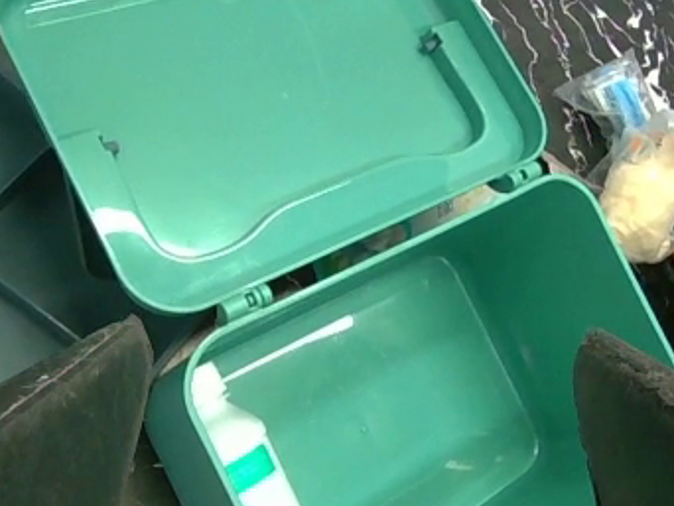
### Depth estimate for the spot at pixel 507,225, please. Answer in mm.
About 406 millimetres.

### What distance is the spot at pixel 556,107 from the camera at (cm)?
About 54 centimetres.

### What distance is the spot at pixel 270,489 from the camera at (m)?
About 0.35 metres.

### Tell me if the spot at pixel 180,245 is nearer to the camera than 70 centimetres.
Yes.

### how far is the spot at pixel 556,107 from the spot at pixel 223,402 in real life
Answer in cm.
About 32 centimetres.

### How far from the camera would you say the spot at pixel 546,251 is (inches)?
About 16 inches.

